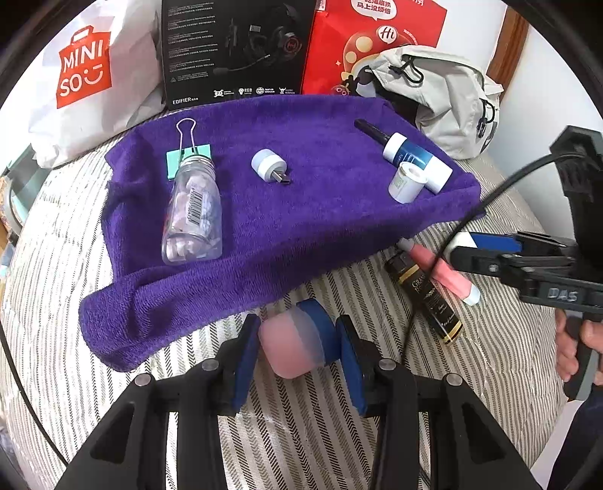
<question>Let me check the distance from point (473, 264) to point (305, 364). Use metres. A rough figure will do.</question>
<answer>0.14m</answer>
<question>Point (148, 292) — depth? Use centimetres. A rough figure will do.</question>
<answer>9cm</answer>
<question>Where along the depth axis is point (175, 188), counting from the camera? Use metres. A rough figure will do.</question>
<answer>0.13m</answer>
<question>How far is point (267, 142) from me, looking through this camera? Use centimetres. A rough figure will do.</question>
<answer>22cm</answer>
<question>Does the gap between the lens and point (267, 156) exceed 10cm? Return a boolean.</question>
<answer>true</answer>
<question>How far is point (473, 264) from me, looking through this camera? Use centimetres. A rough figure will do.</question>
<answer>13cm</answer>
